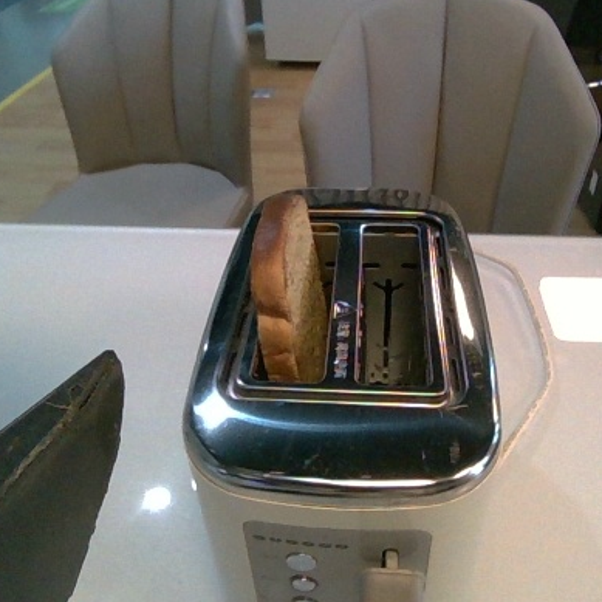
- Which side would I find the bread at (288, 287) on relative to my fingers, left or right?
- left
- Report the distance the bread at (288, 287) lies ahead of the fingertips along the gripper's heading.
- 7.8 inches
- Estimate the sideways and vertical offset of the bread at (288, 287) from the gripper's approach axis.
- 1.1 inches to the left, 4.6 inches down
